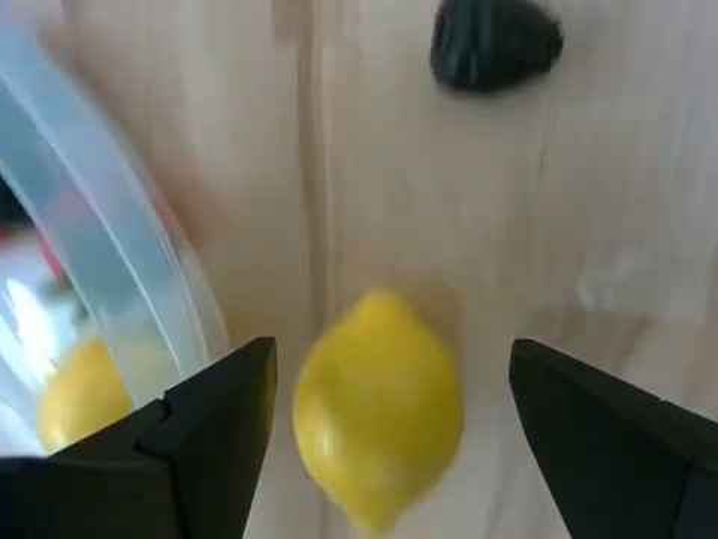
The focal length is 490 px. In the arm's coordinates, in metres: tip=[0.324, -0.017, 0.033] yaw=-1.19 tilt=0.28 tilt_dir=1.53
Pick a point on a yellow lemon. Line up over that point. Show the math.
Yellow lemon: pixel (379, 397)
Where the gripper would land: (411, 324)
Error right in the image ≈ -0.005 m
Error up in the image ≈ -0.014 m
Image right, in the arm's axes = (cos(yaw), sin(yaw)) = (cos(-1.19), sin(-1.19)) = (0.372, -0.928)
Image up, in the arm's axes = (-sin(yaw), cos(yaw)) = (0.928, 0.372)
Move = error right · image right + error up · image up = -0.005 · (0.372, -0.928) + (-0.014) · (0.928, 0.372) = (-0.015, -0.001) m
Goal = tip + move = (0.324, -0.017) + (-0.015, -0.001) = (0.309, -0.018) m
Length of the move = √((-0.015)² + (-0.001)²) = 0.015 m
Already lined up (within 0.02 m)? 0.015 < 0.02, so yes
